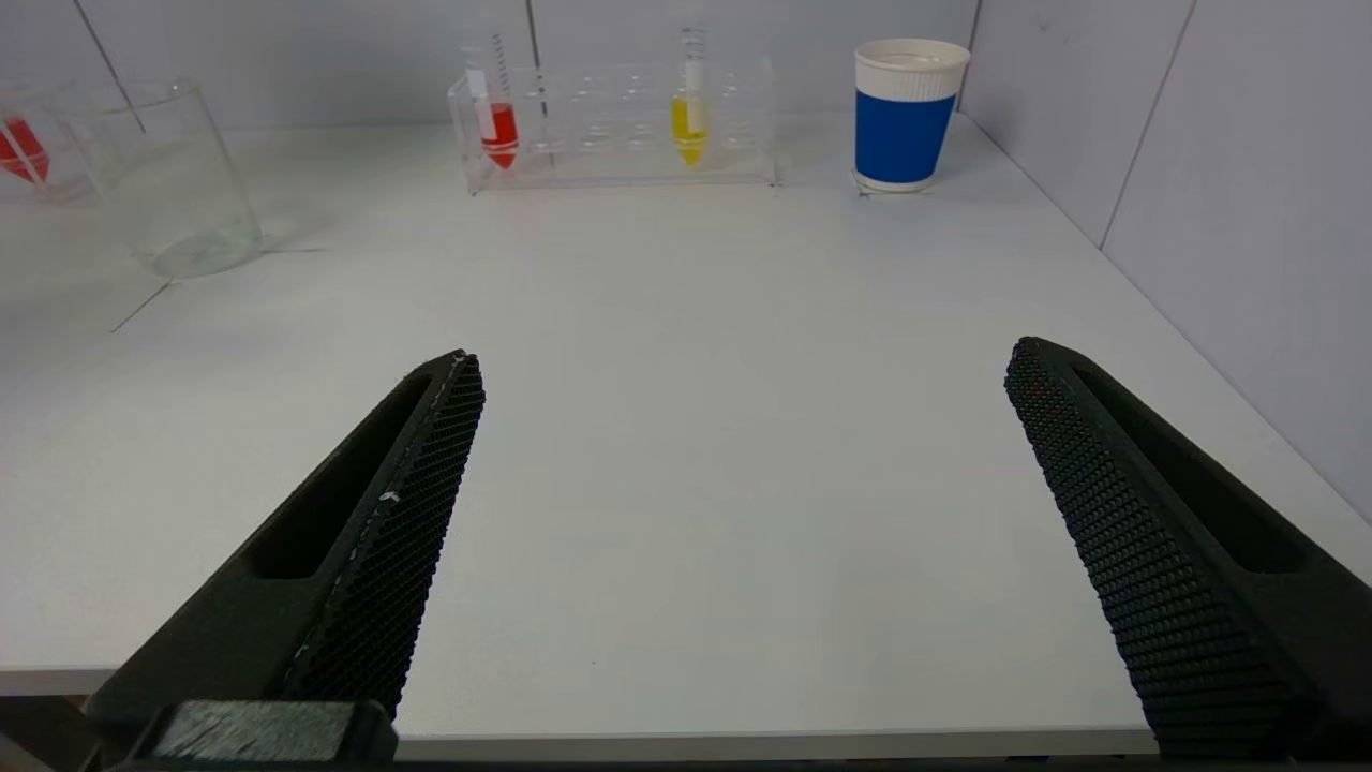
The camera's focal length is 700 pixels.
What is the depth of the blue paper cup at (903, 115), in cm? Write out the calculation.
Physical size ≈ 6.3 cm
Opposite edges: (857, 115), (950, 116)
Apparent size = sqrt((950 - 857)^2 + (116 - 115)^2) = 93 px
Distance = focal length * physical size / apparent size = 700 * 6.3 / 93 = 47.4 cm
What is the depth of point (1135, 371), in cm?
34.3
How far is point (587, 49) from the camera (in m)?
0.637
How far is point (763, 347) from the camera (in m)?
0.365
